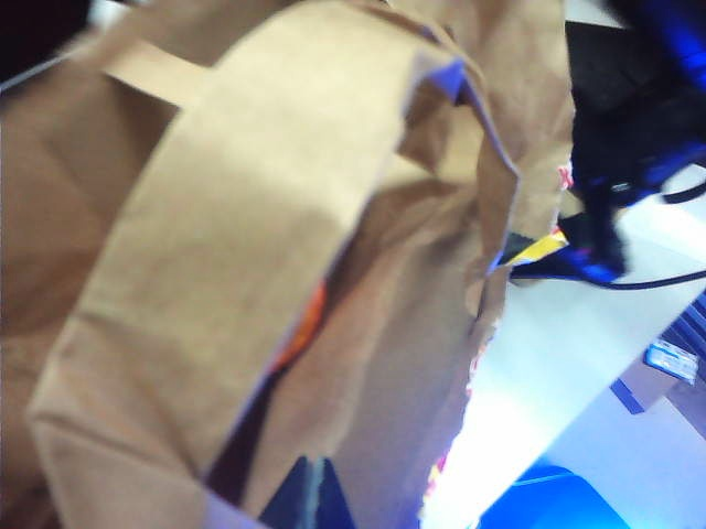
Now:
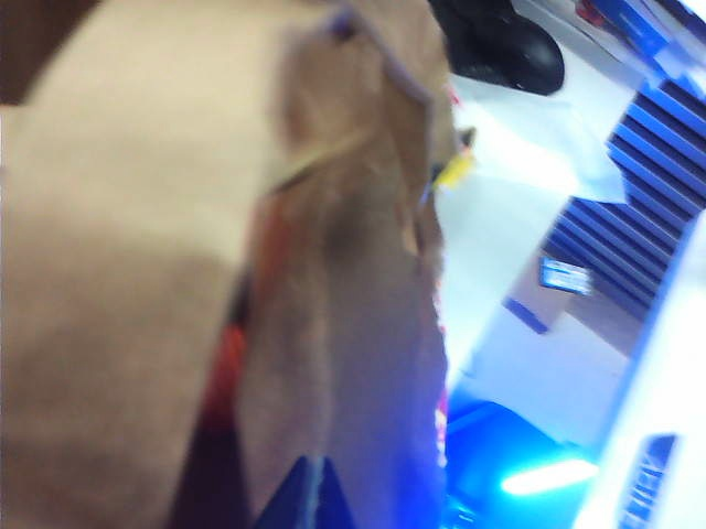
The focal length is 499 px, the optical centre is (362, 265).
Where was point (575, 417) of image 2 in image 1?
[656, 510]
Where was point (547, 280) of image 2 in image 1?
[653, 360]
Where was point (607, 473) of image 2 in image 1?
out of view
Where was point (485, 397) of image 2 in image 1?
[565, 465]
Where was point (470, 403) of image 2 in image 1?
[547, 468]
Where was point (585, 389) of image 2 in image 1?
[672, 483]
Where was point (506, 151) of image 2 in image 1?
[660, 215]
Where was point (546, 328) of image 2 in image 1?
[642, 410]
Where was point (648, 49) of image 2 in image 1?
out of view
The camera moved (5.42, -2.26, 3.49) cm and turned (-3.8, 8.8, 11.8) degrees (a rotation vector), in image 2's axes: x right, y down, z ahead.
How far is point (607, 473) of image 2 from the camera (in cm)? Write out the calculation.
Same point in image 1: out of view, so can't triangulate
Depth ~ 39.0 cm
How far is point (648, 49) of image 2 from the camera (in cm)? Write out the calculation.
Same point in image 1: out of view, so can't triangulate
Depth ~ 55.0 cm
